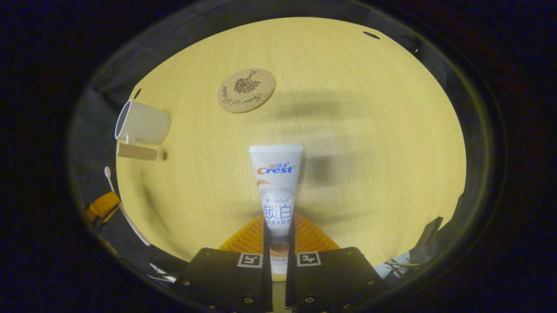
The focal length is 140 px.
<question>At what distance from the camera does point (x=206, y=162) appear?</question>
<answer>That's 19.7 cm.</answer>
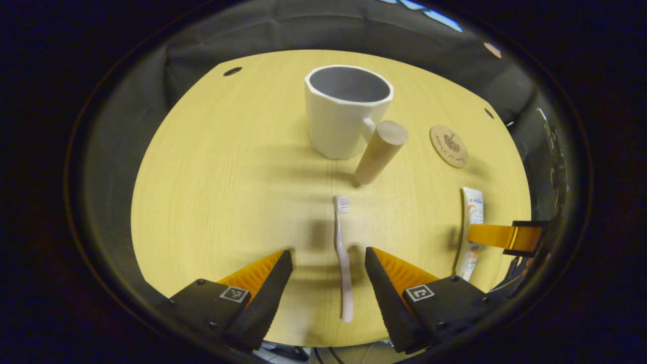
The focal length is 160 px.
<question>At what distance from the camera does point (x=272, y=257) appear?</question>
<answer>That's 12.5 cm.</answer>
